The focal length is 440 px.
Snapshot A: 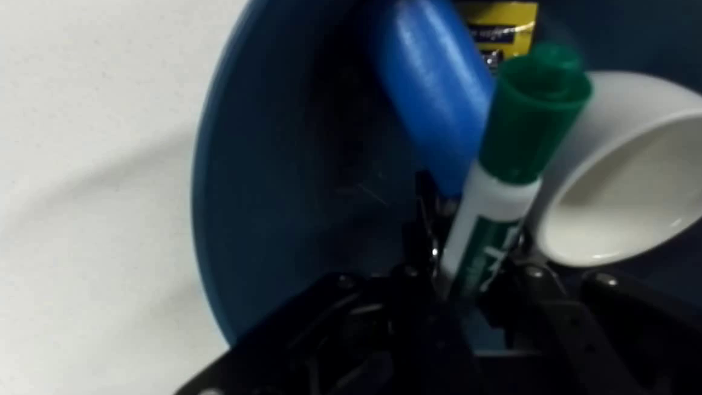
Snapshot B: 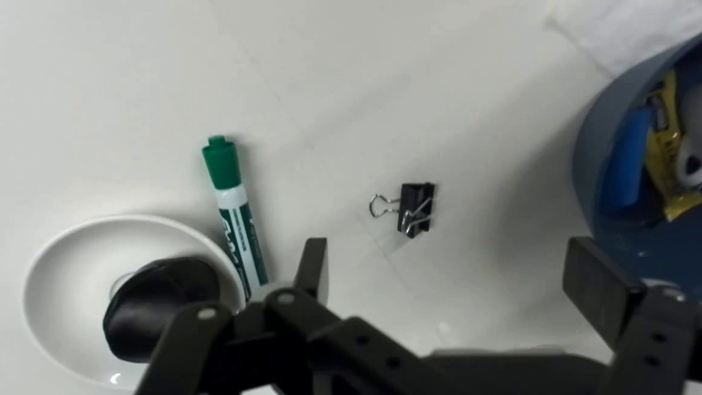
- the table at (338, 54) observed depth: 24.4cm
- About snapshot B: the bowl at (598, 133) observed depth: 24.5cm
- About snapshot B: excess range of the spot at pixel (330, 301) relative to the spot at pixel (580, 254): 16.3cm
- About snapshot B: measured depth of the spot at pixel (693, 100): 27.2cm
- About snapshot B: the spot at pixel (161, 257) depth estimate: 26.9cm
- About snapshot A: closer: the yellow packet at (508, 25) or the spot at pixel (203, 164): the spot at pixel (203, 164)
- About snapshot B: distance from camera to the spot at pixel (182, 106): 24.2cm
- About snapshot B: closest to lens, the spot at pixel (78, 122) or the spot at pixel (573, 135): the spot at pixel (78, 122)
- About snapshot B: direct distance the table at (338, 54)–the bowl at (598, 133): 15.2cm
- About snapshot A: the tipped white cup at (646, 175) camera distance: 12.9cm
